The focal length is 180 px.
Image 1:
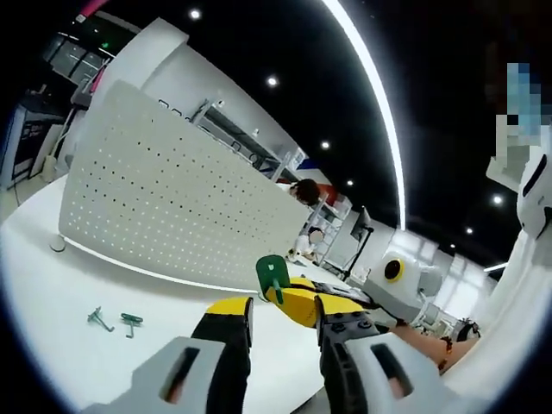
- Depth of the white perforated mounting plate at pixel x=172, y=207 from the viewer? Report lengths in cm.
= 35.5
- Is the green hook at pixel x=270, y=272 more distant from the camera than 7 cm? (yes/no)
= Yes.
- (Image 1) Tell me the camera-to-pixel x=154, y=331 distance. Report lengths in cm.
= 21.6
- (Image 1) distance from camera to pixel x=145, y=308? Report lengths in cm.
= 25.1
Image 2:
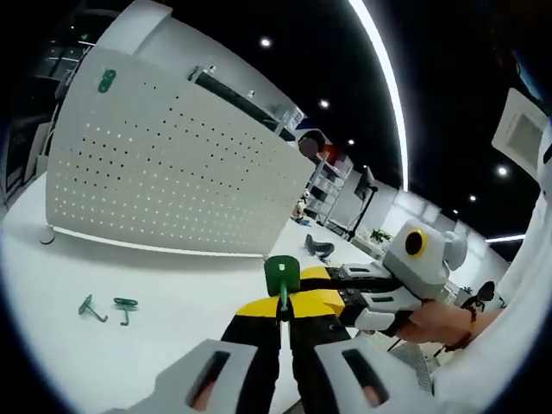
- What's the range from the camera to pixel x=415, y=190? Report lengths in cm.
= 461.1
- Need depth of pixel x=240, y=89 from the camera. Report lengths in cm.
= 245.6
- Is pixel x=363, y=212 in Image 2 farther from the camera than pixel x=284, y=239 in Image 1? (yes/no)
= Yes.
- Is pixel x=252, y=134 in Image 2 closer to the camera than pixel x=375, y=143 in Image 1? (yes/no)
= Yes.
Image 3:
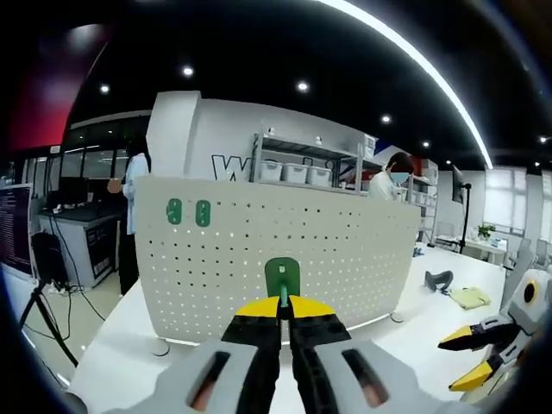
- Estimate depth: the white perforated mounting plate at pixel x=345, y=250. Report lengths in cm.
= 36.7
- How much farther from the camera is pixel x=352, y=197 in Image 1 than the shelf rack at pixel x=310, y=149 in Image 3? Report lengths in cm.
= 311.5
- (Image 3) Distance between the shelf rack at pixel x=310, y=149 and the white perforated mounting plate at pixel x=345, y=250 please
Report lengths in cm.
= 239.4
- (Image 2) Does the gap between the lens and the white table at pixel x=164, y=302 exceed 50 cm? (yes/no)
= No.
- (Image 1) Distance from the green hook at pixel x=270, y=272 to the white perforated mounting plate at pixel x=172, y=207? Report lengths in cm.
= 31.9
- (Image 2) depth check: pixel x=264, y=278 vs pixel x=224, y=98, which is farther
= pixel x=224, y=98
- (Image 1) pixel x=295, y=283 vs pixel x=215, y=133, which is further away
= pixel x=215, y=133
